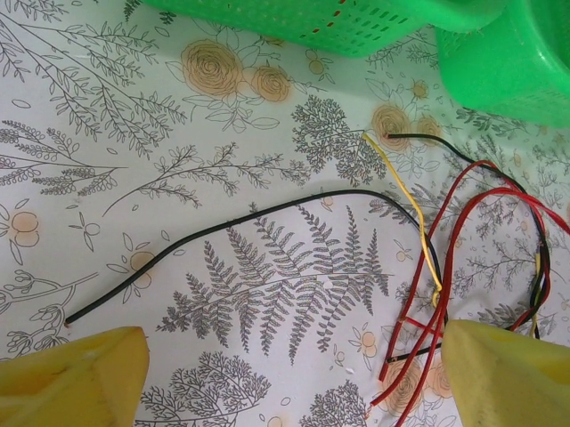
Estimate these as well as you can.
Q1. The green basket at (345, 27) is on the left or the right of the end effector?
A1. right

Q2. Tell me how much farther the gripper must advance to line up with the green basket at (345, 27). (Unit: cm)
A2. 17.5 centimetres

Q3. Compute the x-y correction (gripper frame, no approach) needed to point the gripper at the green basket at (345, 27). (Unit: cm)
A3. right 3.3 centimetres, then up 8.3 centimetres

